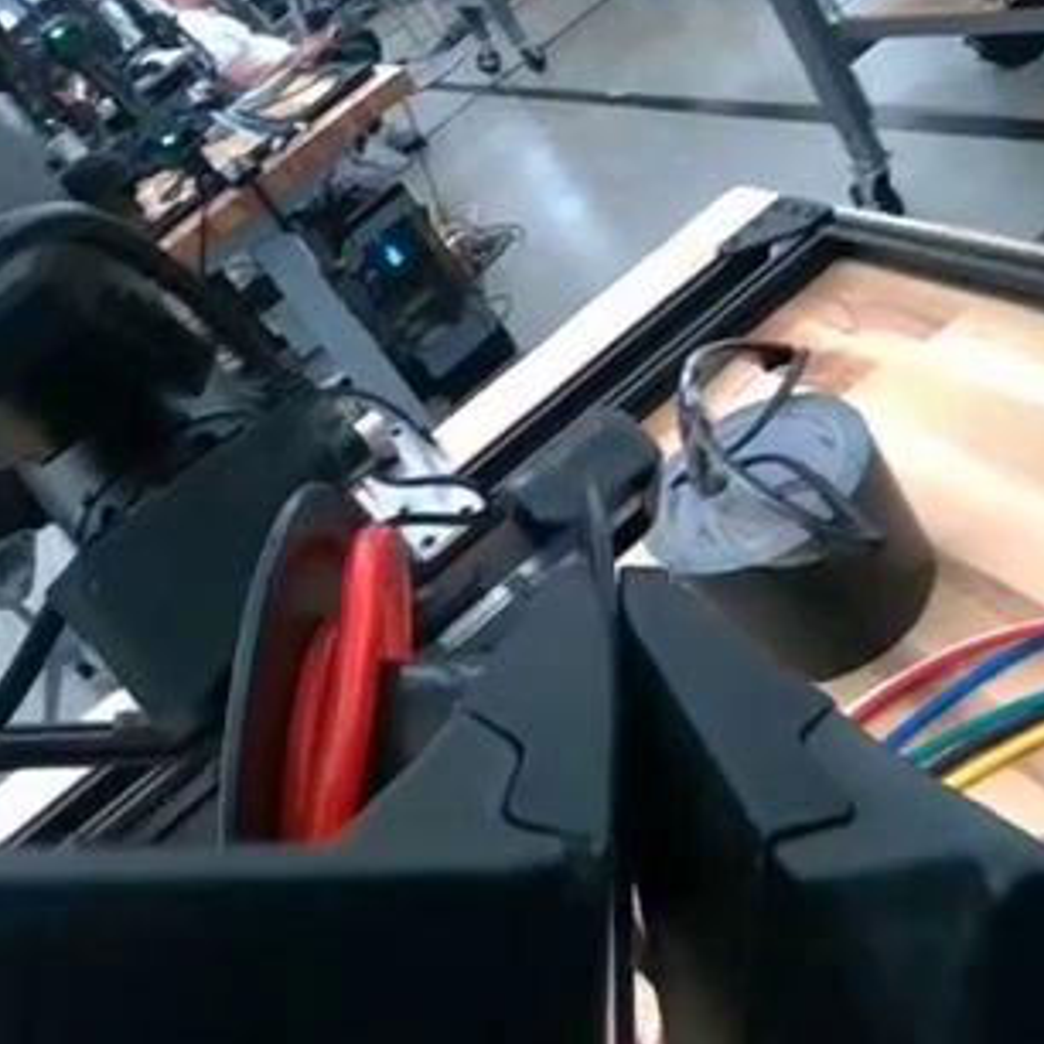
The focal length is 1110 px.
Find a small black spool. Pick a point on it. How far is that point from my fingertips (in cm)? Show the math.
Where the fingertips would meet: at (607, 612), depth ≈ 10.9 cm
Small black spool: at (820, 574), depth ≈ 42.1 cm
Forward = object depth − fingertip depth = 42.1 − 10.9 = 31.2 cm
Right of the fingertips ≈ 11.2 cm
Down from the fingertips ≈ 3.9 cm
Straight-line distance = √(forward² + right² + down²) = √(31.2² + 11.2² + 3.9²) = 33.4 cm
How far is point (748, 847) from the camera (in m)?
0.064
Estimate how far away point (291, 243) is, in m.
2.217
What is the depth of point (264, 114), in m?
2.368
